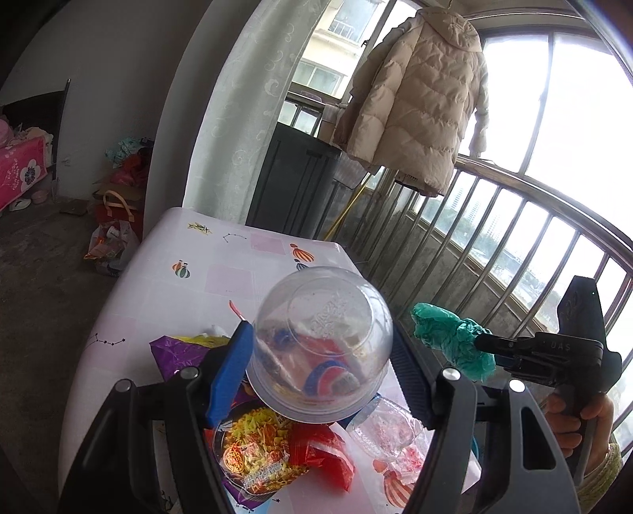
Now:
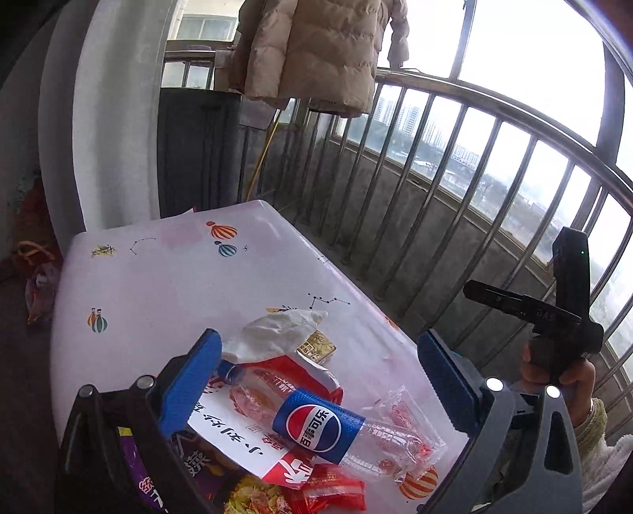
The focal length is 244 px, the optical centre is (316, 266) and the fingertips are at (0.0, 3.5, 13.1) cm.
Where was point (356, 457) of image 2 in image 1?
[364, 435]
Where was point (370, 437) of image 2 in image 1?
[375, 424]
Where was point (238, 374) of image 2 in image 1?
[289, 343]
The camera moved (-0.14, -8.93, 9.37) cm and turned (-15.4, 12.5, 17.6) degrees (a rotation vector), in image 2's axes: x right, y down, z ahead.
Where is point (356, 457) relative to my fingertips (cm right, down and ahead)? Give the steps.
Same point in image 1: (364, 435)
Lens distortion: too large to triangulate
Depth by eye ~ 20.3 cm
Right of the camera ~ 4.3 cm
Down from the camera ~ 20.8 cm
From the fingertips = (right, down, depth) - fingertips = (4.3, 20.8, 20.3) - (0.0, 3.5, 13.1) = (4.3, 17.3, 7.2) cm
Between the fingers? no
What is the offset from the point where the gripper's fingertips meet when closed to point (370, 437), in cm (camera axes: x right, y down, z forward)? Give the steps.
Same point in image 1: (375, 424)
Lens distortion: too large to triangulate
Depth by eye ~ 22.5 cm
Right of the camera ~ 6.2 cm
Down from the camera ~ 19.7 cm
From the fingertips = (right, down, depth) - fingertips = (6.2, 19.7, 22.5) - (0.0, 3.5, 13.1) = (6.2, 16.2, 9.4) cm
Between the fingers? no
